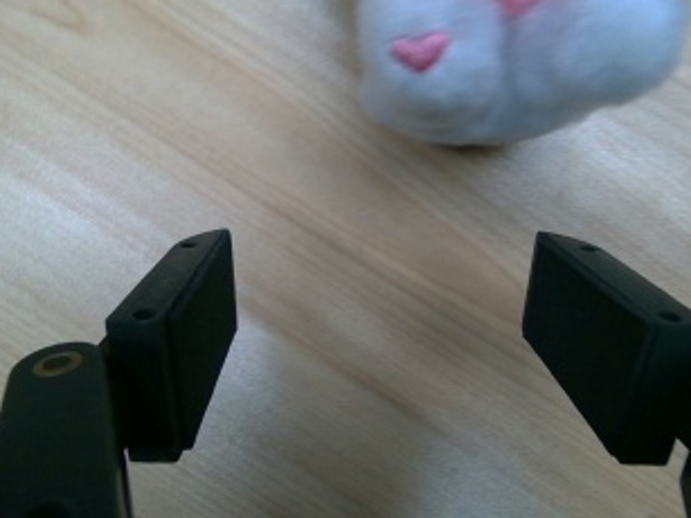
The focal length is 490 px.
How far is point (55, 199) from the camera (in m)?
0.125
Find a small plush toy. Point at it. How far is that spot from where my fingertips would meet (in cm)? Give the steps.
Where the fingertips would meet: pixel (380, 276), depth ≈ 11.2 cm
Small plush toy: pixel (498, 55), depth ≈ 7.5 cm
Forward = object depth - fingertip depth = 7.5 - 11.2 = -3.7 cm
Right of the fingertips ≈ 1.5 cm
Down from the fingertips ≈ -3.6 cm
Total distance = √(forward² + right² + down²) = √((-3.7)² + 1.5² + (-3.6)²) = 5.4 cm
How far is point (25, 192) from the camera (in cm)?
12.5
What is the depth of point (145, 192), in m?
0.125
